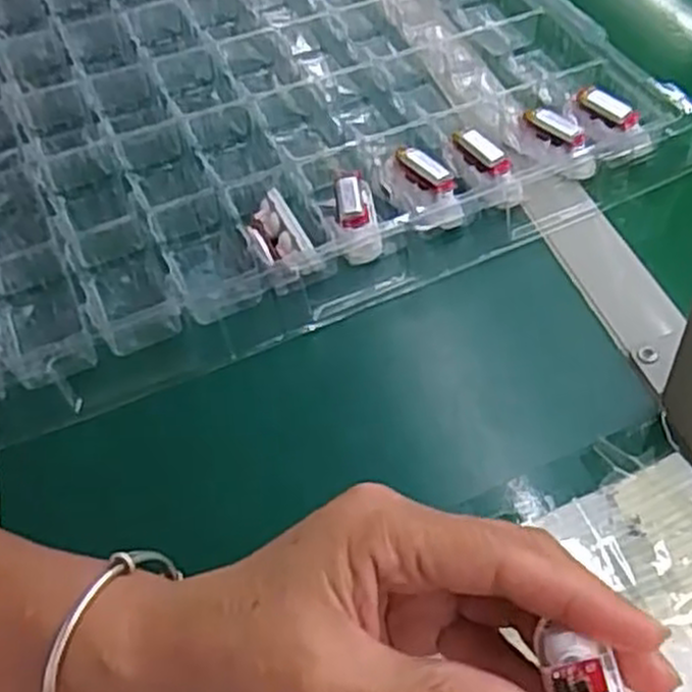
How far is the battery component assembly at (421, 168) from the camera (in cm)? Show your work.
Edges: (395, 153), (454, 190)
True size: about 4.0 cm
Apparent size = sqrt((454 - 395)^2 + (190 - 153)^2) = 70 px
Focal length: about 810 px
Depth = focal length * true size / apparent size = 810 * 4.0 / 70 = 46.3 cm
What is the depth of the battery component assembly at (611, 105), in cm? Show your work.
Edges: (578, 92), (636, 125)
True size: about 4.1 cm
Apparent size = sqrt((636 - 578)^2 + (125 - 92)^2) = 67 px
Depth = focal length * true size / apparent size = 810 * 4.1 / 67 = 49.6 cm
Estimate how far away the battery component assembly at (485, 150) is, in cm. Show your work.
Edges: (454, 133), (507, 174)
True size: about 3.9 cm
Apparent size = sqrt((507 - 454)^2 + (174 - 133)^2) = 67 px
Depth = focal length * true size / apparent size = 810 * 3.9 / 67 = 47.1 cm
